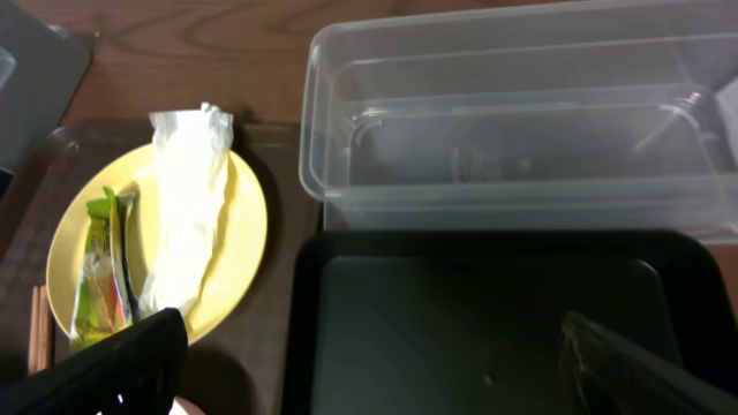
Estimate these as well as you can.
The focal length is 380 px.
Q: Which side of the frame, left or right, is free of the yellow plate at x=242, y=219?
A) left
B) right
A: B)
Q: Turn this picture through a half turn: is the yellow plate at x=242, y=219 then on the left or right of it?
A) left
B) right
A: B)
